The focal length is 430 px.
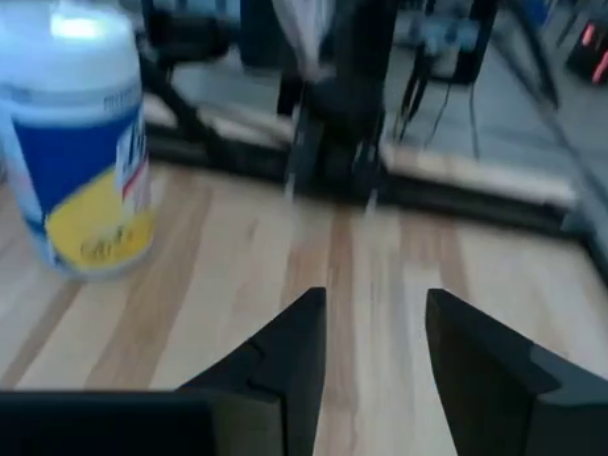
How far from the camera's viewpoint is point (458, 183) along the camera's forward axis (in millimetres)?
613

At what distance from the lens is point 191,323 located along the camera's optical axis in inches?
15.42

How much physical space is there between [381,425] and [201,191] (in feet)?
1.110

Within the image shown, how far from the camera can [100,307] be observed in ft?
1.281

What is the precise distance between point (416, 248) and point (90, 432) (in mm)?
505

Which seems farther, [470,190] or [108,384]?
[470,190]

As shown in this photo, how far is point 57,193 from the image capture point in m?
0.347

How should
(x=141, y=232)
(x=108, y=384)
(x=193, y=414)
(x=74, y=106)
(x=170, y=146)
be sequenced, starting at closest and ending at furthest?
(x=193, y=414)
(x=74, y=106)
(x=108, y=384)
(x=141, y=232)
(x=170, y=146)

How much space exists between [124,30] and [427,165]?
46.3cm

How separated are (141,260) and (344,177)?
0.865 ft

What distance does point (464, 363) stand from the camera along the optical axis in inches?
3.04

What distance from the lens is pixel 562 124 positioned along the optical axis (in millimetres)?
3208

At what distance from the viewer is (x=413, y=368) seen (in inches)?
15.31

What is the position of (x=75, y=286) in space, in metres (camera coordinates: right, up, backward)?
(-0.207, -0.054, -0.403)

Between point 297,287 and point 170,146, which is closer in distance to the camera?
point 297,287

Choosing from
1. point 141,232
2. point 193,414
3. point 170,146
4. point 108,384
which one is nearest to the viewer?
point 193,414

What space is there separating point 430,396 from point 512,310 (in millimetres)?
164

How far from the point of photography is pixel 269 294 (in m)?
0.429

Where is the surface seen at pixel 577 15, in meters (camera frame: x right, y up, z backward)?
(3.038, 2.374, -4.509)

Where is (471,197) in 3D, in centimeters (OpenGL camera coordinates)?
(24.0, 4.4, -59.5)

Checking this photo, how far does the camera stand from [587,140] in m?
3.047

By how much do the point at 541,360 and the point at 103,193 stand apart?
0.360 meters
